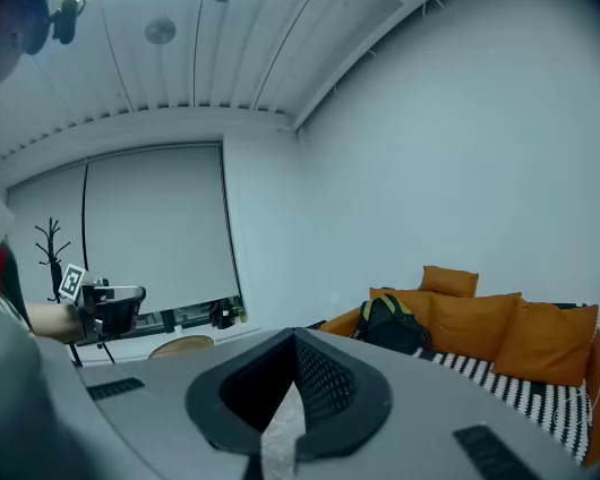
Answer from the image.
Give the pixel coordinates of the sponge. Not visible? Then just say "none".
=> none
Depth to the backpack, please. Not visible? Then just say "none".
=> ~0.88 metres
